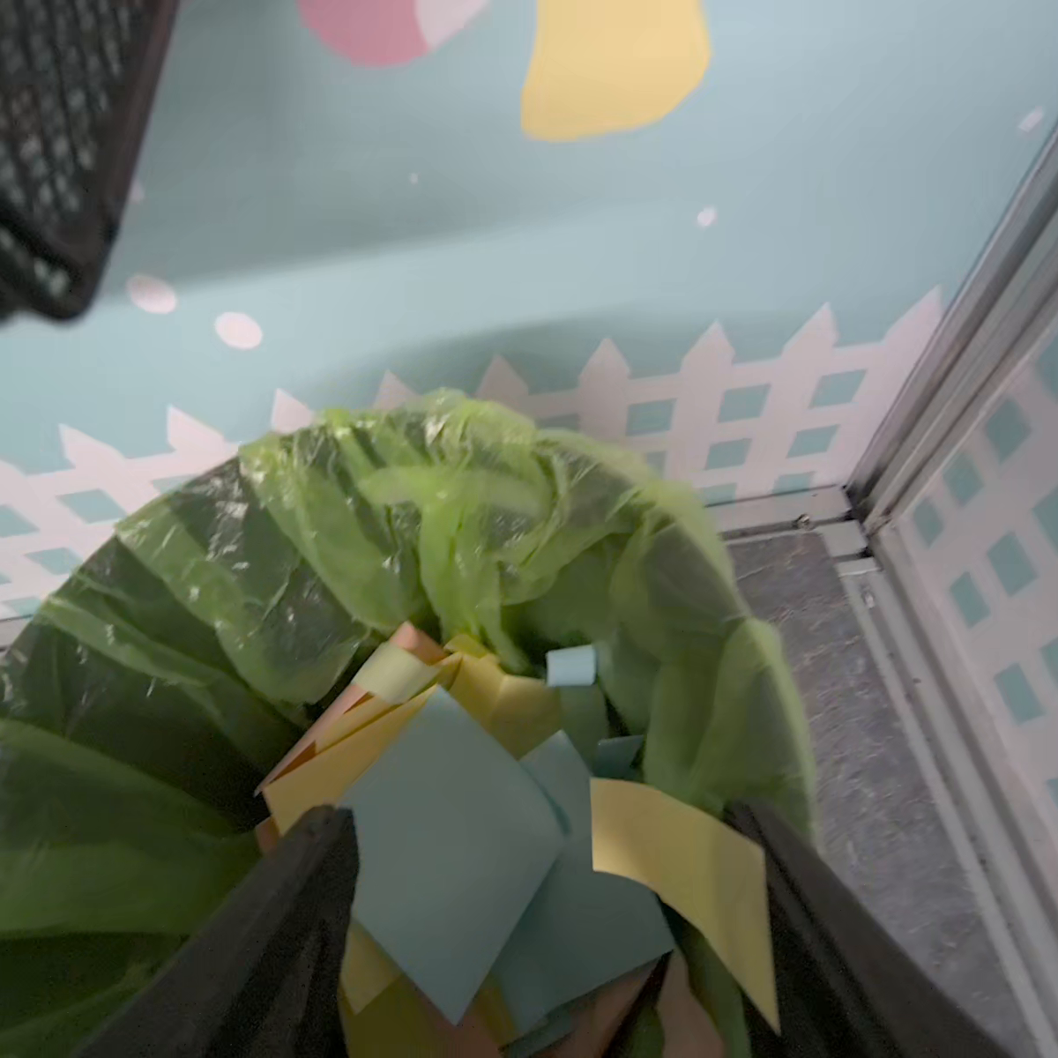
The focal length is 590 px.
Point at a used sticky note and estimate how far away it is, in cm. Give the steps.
Location: (457, 828)
Edge pixels: (357, 779), (519, 918)
Span in the image = √((519 − 357)² + (918 − 779)²) = 213 px
Real span ≈ 7.5 cm
Depth = focal length × real span / span in the image = 590 × 7.5 / 213 = 20.8 cm
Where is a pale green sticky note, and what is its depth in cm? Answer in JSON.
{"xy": [592, 927], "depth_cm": 21.3}
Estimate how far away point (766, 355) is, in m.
0.345
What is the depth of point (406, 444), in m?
0.181
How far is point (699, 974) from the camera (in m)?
0.165
